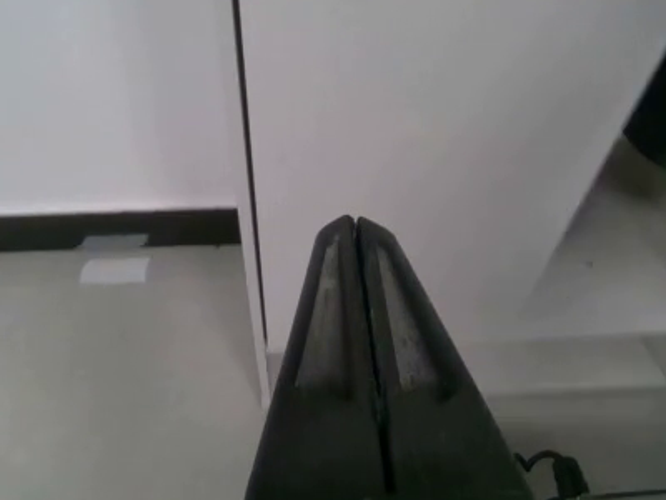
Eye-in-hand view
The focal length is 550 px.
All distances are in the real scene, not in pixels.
Question: Kindly provide the distance between the spot at x=503, y=50 and the spot at x=164, y=55.
Answer: 33.0 cm

Question: Length of the straight line joining the spot at x=422, y=184 and the spot at x=422, y=150?
Answer: 2.9 cm

Question: Which one is closer to the lens, the spot at x=423, y=54 or the spot at x=422, y=184, in this image?
Answer: The spot at x=423, y=54

Question: Not the pixel distance, the real one: how far is the spot at x=423, y=54 from the spot at x=154, y=242?
Answer: 51.1 cm

Question: camera to the spot at x=250, y=379 distance pls
Answer: 62.3 cm

Question: Tell me the distance from the viewpoint to the spot at x=422, y=150.
Answer: 35.8 cm

